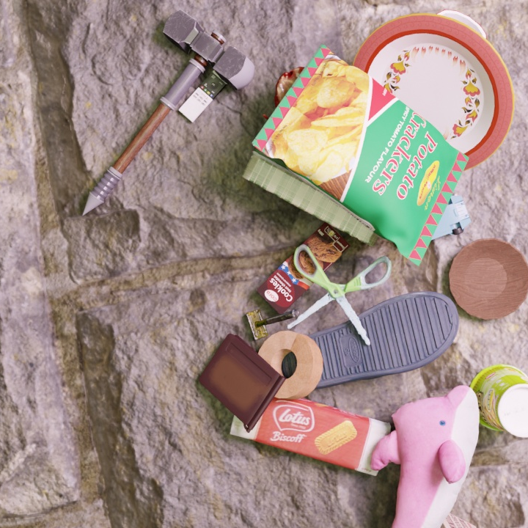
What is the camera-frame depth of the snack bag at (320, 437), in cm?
96.8
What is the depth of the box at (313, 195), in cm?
93.6
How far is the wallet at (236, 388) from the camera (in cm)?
94.7
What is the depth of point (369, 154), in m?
0.81
